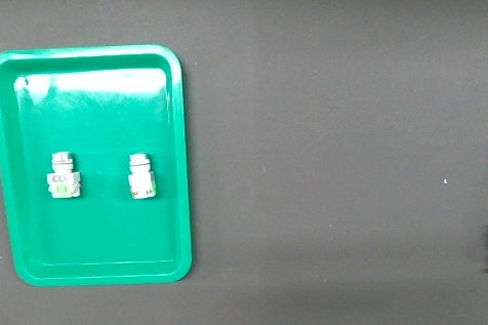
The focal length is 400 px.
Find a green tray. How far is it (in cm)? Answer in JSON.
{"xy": [103, 105], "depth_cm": 56.4}
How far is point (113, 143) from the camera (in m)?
0.57
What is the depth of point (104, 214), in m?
0.60
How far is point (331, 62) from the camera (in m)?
0.55
